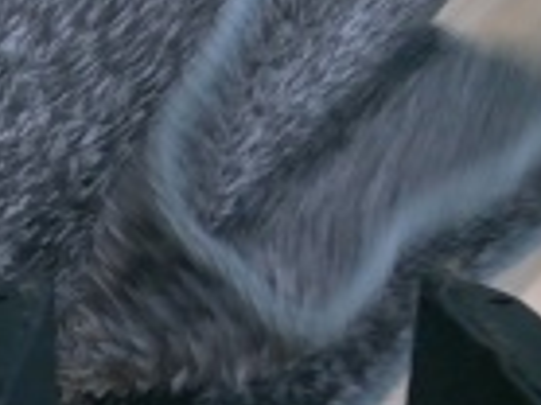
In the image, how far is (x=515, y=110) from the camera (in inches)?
8.34

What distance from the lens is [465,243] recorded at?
20.1 centimetres

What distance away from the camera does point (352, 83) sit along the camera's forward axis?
0.20 meters

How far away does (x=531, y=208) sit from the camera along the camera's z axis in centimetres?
21.5

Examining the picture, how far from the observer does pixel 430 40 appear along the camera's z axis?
21.9 cm

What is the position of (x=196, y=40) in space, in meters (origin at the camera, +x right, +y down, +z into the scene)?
(-0.017, -0.035, 0.189)

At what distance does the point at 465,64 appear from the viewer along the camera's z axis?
21.8 cm

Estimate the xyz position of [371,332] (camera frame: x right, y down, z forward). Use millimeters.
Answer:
(21, 27, 178)

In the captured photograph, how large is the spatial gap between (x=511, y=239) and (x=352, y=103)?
51mm

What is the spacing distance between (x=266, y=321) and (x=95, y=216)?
0.133ft

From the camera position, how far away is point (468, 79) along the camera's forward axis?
0.705 ft

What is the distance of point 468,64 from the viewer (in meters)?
0.22

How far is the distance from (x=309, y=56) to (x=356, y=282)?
2.05 inches

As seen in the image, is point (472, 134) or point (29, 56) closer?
point (29, 56)

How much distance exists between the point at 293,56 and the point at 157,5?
32mm

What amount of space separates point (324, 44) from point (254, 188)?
37mm

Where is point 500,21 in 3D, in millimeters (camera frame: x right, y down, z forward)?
(68, -54, 273)

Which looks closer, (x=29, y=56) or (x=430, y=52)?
(x=29, y=56)

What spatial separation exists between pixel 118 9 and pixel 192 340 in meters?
0.08

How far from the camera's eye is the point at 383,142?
0.644 ft

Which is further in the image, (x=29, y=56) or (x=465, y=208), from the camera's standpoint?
(x=465, y=208)
